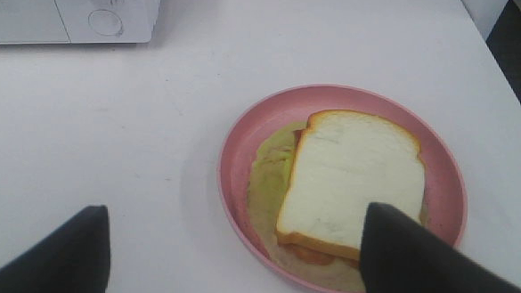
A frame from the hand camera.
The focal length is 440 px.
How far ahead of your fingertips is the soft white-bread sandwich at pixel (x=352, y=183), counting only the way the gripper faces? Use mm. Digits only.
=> 208
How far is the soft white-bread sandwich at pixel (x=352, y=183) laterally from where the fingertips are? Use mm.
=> right: 97
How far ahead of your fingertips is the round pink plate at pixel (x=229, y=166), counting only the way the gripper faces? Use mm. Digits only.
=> 260
